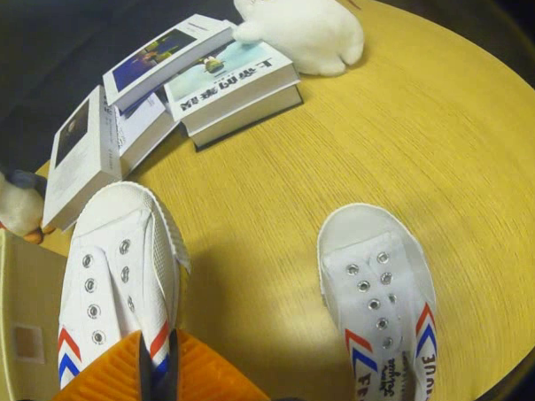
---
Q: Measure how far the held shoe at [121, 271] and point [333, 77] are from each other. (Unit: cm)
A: 36.7 cm.
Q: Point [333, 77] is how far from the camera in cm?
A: 35.8 cm.
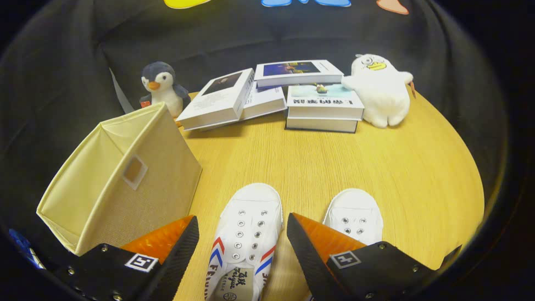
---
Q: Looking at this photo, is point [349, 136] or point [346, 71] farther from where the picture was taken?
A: Point [346, 71].
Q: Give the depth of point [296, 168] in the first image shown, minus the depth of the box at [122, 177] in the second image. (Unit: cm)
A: 17.5 cm.
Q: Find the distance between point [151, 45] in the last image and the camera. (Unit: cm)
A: 58.7 cm.
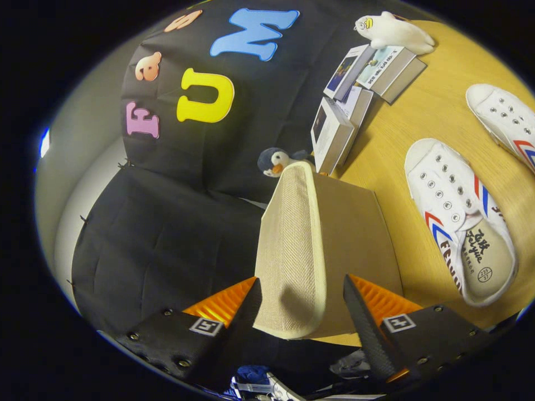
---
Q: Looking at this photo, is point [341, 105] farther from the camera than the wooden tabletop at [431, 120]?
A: Yes.
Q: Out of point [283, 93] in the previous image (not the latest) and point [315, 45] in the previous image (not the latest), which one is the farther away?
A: Point [315, 45] in the previous image (not the latest).
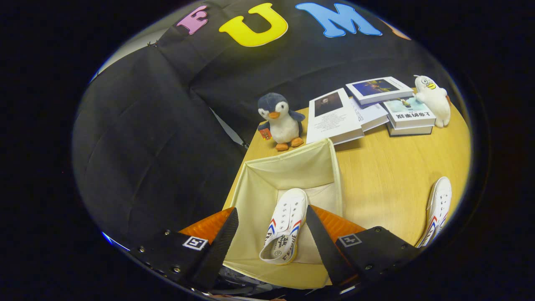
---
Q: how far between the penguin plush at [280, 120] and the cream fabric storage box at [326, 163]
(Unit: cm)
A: 24.9 cm.
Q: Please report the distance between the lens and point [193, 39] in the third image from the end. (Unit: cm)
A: 58.7 cm.
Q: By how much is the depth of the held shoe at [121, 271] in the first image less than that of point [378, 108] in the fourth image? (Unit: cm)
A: 16.6 cm.
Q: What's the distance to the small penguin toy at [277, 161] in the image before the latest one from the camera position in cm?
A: 55.6 cm.
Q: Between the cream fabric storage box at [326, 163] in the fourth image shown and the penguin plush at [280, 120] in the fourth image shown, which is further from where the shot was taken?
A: The penguin plush.
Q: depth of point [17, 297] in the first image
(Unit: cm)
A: 15.4 cm.
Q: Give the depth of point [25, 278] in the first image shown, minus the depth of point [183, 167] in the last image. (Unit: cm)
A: -56.7 cm.
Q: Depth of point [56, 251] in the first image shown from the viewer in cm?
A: 39.8 cm.
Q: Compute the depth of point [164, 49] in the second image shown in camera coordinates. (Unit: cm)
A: 61.1 cm.
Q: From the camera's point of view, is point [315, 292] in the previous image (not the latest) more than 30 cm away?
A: No.
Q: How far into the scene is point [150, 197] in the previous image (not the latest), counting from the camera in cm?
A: 103.2 cm.
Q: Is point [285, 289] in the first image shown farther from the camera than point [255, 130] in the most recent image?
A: No.
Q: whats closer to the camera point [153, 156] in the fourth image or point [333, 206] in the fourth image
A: Point [333, 206] in the fourth image.
